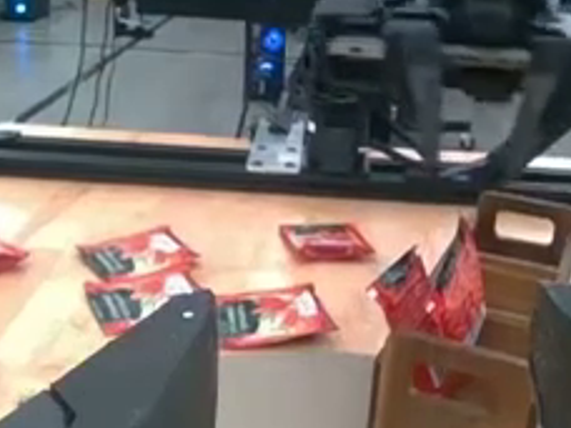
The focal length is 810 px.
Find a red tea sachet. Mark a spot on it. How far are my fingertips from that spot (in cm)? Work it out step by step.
Where the fingertips would meet: pixel (367, 306), depth: about 11.0 cm
Red tea sachet: pixel (144, 254), depth: about 61.1 cm
Forward = object depth - fingertip depth = 61.1 - 11.0 = 50.1 cm
Right of the fingertips: about -12.2 cm
Down from the fingertips: about 4.8 cm
Distance = sqrt(forward^2 + right^2 + down^2) = sqrt(50.1^2 + (-12.2)^2 + 4.8^2) = 51.8 cm
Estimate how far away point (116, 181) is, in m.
0.763
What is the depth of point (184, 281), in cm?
57.0
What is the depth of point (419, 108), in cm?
40.8
